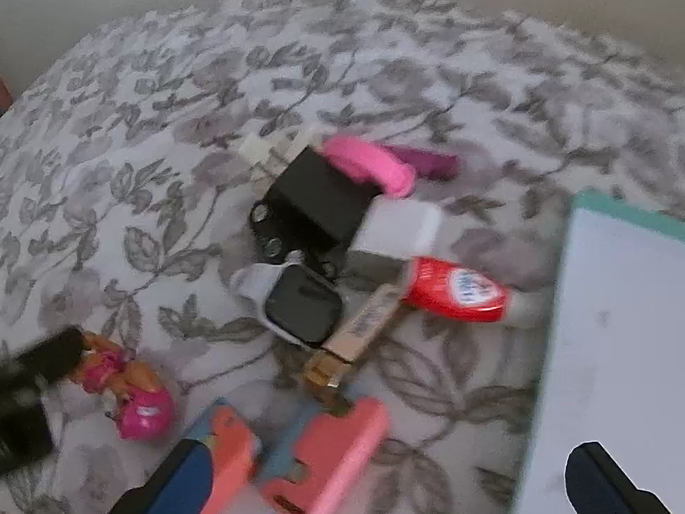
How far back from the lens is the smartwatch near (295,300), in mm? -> 197 millimeters
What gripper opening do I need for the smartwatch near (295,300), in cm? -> 3.4 centimeters
